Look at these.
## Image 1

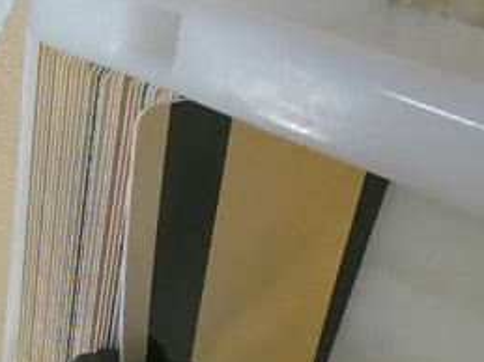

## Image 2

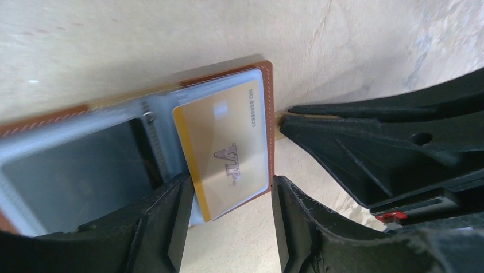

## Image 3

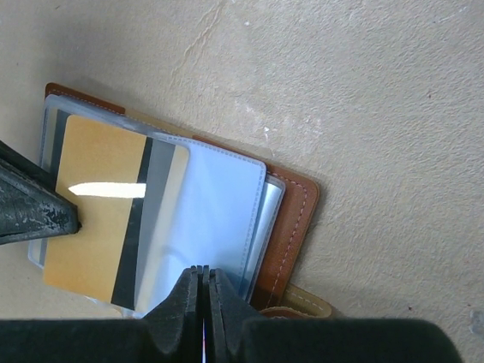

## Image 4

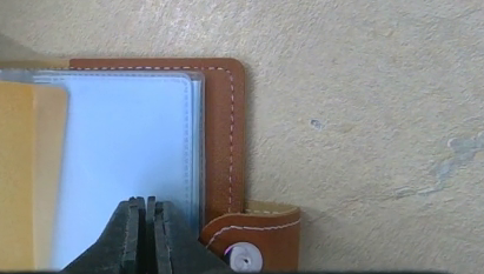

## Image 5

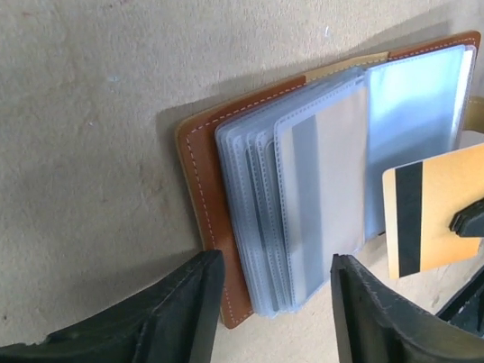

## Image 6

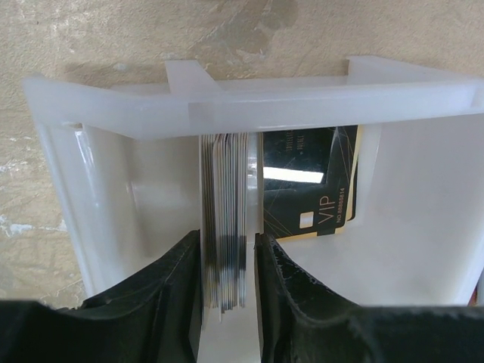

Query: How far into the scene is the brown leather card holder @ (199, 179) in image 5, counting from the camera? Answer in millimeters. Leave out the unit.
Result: 136
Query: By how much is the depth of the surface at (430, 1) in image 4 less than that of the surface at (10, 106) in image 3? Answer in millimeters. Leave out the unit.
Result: 96
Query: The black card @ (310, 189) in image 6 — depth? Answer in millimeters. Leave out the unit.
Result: 180
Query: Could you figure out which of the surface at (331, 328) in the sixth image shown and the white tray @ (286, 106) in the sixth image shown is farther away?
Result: white tray @ (286, 106) in the sixth image shown
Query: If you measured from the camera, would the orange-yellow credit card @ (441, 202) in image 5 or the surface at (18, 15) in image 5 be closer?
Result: surface at (18, 15) in image 5
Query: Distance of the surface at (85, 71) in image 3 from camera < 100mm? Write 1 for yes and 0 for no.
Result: 0
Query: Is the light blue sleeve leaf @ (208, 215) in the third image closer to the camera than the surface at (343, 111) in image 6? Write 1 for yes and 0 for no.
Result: 0
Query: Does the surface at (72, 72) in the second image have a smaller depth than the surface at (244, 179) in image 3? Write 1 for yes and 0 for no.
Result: 1
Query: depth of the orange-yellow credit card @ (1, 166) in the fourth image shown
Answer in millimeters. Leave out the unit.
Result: 151
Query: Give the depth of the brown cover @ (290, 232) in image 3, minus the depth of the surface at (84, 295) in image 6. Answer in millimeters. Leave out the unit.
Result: -57
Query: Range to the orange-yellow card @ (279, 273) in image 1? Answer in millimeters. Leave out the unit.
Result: 154
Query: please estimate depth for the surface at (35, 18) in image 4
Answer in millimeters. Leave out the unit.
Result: 168
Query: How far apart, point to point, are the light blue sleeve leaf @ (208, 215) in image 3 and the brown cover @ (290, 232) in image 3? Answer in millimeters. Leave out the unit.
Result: 33
